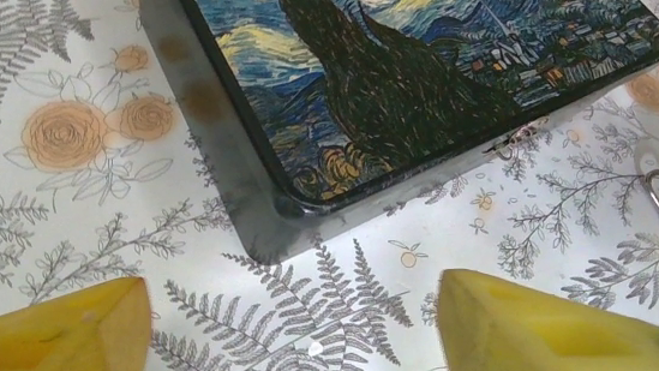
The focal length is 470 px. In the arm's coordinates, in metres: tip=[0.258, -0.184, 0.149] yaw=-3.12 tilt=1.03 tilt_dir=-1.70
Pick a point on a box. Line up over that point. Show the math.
Box: pixel (377, 16)
Spot straight below the gripper: (222, 362)
Offset right in the picture ≈ 0.050 m
Offset up in the picture ≈ 0.129 m
Picture right, in the arm's axes = (cos(yaw), sin(yaw)) = (cos(-3.12), sin(-3.12)) = (-1.000, -0.022)
Picture up, in the arm's axes = (-sin(yaw), cos(yaw)) = (0.022, -1.000)
Move = offset right × picture right + offset up × picture up = 0.050 × (-1.000, -0.022) + 0.129 × (0.022, -1.000) = (-0.047, -0.130) m
Goal = tip + move = (0.258, -0.184) + (-0.047, -0.130) = (0.211, -0.314) m
Length of the move = √((-0.047)² + (-0.130)²) = 0.138 m
Lined up before the move (within 0.02 m)? 0.138 ≥ 0.02, so no
